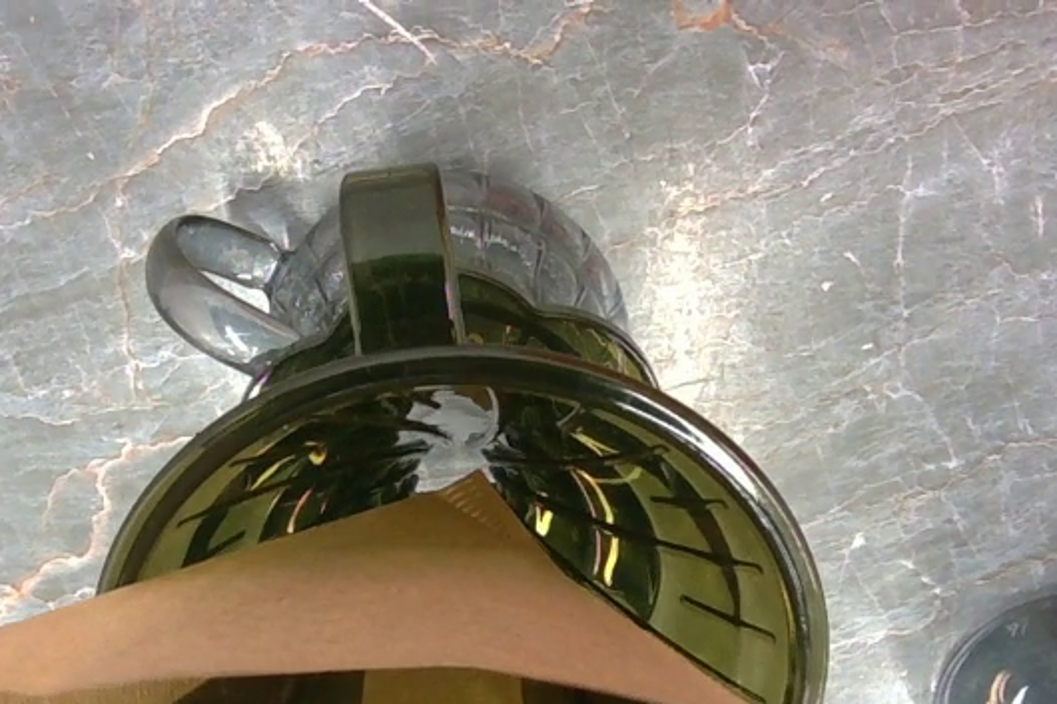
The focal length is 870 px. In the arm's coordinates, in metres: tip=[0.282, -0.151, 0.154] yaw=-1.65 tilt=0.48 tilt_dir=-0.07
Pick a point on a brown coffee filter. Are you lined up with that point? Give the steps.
Brown coffee filter: at (391, 587)
Where the gripper would land: (442, 588)
Gap right in the image: about -0.007 m
Gap up in the image: about 0.020 m
Image right, in the arm's axes = (cos(yaw), sin(yaw)) = (cos(-1.65), sin(-1.65)) = (-0.079, -0.997)
Image up, in the arm's axes = (-sin(yaw), cos(yaw)) = (0.997, -0.079)
Move = gap right * image right + gap up * image up = -0.007 * (-0.079, -0.997) + 0.020 * (0.997, -0.079) = (0.020, 0.005) m
New position = tip + move = (0.282, -0.151) + (0.020, 0.005) = (0.302, -0.146) m
Distance to move = sqrt(0.020^2 + 0.005^2) = 0.021 m
Lined up (within 0.02 m)? 0.021 >= 0.02, so no
